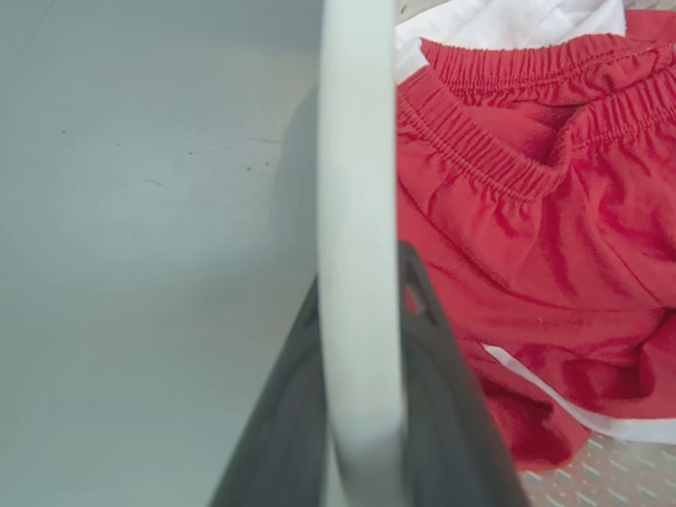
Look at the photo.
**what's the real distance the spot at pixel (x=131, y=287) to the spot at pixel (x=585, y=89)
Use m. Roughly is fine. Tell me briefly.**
I'd say 0.22 metres.

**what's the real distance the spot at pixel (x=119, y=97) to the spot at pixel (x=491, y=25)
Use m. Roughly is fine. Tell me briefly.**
I'd say 0.17 metres.

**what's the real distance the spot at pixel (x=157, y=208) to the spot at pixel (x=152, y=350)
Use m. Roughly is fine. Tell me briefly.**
I'd say 0.07 metres.

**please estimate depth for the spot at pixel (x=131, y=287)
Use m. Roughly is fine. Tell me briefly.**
It's roughly 0.23 metres from the lens.

